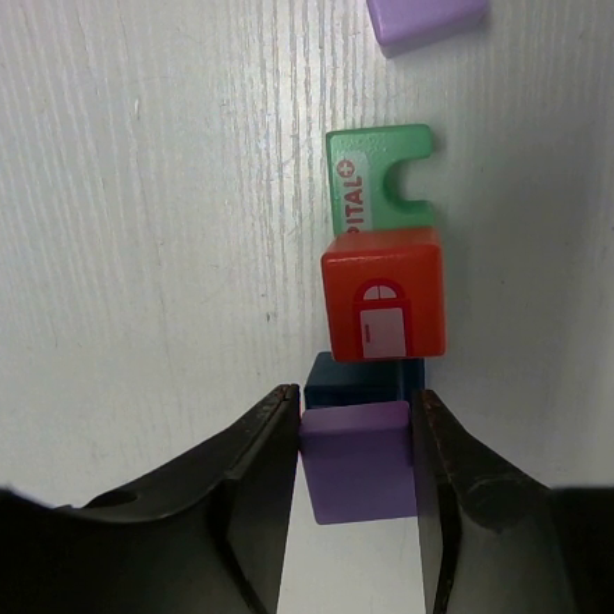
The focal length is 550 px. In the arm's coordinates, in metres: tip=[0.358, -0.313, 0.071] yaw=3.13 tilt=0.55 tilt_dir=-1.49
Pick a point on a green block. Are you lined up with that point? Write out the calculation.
Green block: pixel (362, 156)
Spot straight below the gripper: (355, 399)
Offset right in the image ≈ 0.000 m
Offset up in the image ≈ 0.062 m
Image right, in the arm's axes = (cos(yaw), sin(yaw)) = (cos(3.13), sin(3.13)) = (-1.000, 0.012)
Image up, in the arm's axes = (-sin(yaw), cos(yaw)) = (-0.012, -1.000)
Move = offset right * image right + offset up * image up = 0.000 * (-1.000, 0.012) + 0.062 * (-0.012, -1.000) = (-0.001, -0.062) m
New position = tip + move = (0.358, -0.313) + (-0.001, -0.062) = (0.357, -0.375) m
Distance to move = sqrt((-0.001)^2 + (-0.062)^2) = 0.062 m
Lined up (within 0.02 m)? 0.062 >= 0.02, so no
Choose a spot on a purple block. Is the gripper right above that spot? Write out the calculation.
Purple block: pixel (355, 446)
Spot straight below the gripper: (355, 399)
Offset right in the image ≈ 0.001 m
Offset up in the image ≈ -0.010 m
Image right, in the arm's axes = (cos(yaw), sin(yaw)) = (cos(3.13), sin(3.13)) = (-1.000, 0.012)
Image up, in the arm's axes = (-sin(yaw), cos(yaw)) = (-0.012, -1.000)
Move = offset right * image right + offset up * image up = 0.001 * (-1.000, 0.012) + (-0.010) * (-0.012, -1.000) = (-0.001, 0.010) m
New position = tip + move = (0.358, -0.313) + (-0.001, 0.010) = (0.357, -0.303) m
Distance to move = sqrt((-0.001)^2 + 0.010^2) = 0.010 m
Lined up (within 0.02 m)? 0.010 < 0.02, so yes
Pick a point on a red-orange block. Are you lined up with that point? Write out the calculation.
Red-orange block: pixel (383, 284)
Spot straight below the gripper: (355, 399)
Offset right in the image ≈ 0.008 m
Offset up in the image ≈ 0.032 m
Image right, in the arm's axes = (cos(yaw), sin(yaw)) = (cos(3.13), sin(3.13)) = (-1.000, 0.012)
Image up, in the arm's axes = (-sin(yaw), cos(yaw)) = (-0.012, -1.000)
Move = offset right * image right + offset up * image up = 0.008 * (-1.000, 0.012) + 0.032 * (-0.012, -1.000) = (-0.008, -0.032) m
New position = tip + move = (0.358, -0.313) + (-0.008, -0.032) = (0.350, -0.345) m
Distance to move = sqrt((-0.008)^2 + (-0.032)^2) = 0.033 m
Lined up (within 0.02 m)? 0.033 >= 0.02, so no
